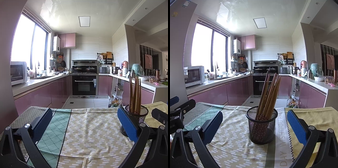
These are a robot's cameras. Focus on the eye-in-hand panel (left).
**Question:** Give your best guess for how wide the oven at (84, 85) is. Report lengths in feet. No need to be exact.
**Answer:** 3

